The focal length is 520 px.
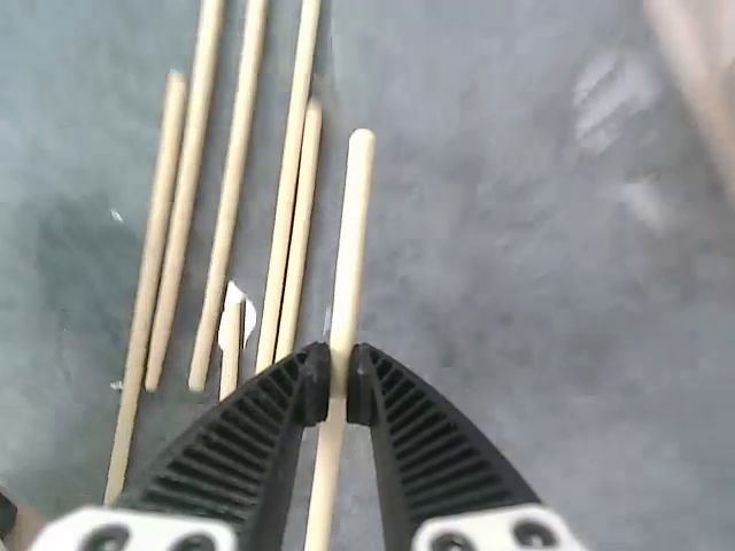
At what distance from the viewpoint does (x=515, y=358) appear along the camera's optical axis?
18.8 cm

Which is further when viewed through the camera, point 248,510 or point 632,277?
point 632,277

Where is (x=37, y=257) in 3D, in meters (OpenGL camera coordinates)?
(-0.131, 0.007, -0.199)

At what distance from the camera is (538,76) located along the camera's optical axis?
183 mm

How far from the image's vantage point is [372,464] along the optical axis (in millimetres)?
193

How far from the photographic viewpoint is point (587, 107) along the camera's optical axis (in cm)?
18.3

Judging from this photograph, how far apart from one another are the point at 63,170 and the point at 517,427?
195mm

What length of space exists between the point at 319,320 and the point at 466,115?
0.092 meters

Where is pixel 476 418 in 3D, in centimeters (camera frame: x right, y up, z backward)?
(3.6, -5.2, -19.0)

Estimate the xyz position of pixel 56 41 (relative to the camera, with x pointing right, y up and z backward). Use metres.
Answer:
(-0.121, 0.088, -0.195)

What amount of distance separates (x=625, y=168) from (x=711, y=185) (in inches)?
1.18

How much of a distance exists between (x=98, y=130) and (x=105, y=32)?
0.036 meters

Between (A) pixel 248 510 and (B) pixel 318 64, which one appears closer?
(A) pixel 248 510

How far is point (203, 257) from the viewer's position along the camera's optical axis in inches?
7.66

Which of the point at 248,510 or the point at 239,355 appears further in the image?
the point at 239,355

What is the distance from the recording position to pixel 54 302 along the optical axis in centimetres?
19.9

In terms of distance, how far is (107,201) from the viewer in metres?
0.196

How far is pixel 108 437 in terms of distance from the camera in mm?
199

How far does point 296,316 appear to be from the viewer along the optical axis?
190 mm

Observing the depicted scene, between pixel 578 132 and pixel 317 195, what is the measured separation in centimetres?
9.5

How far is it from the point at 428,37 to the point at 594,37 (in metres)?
0.057
